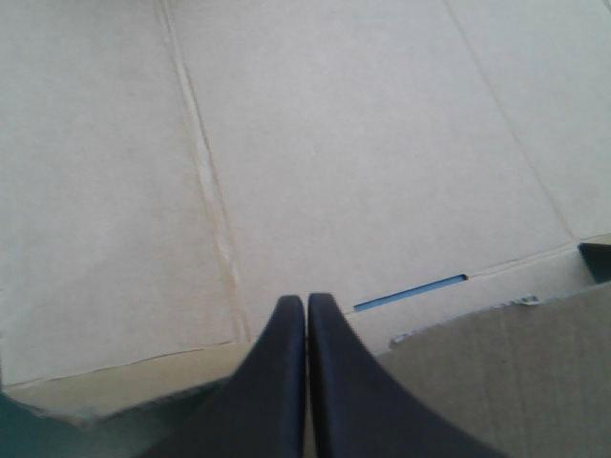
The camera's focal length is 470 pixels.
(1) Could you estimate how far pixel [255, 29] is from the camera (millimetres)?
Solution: 282 mm.
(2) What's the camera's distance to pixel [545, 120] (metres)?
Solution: 0.260 m.
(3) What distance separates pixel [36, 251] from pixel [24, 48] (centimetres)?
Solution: 12.5 cm.
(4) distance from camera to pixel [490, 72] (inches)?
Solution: 10.6 in.
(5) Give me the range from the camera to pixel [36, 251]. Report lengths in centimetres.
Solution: 24.3 cm.
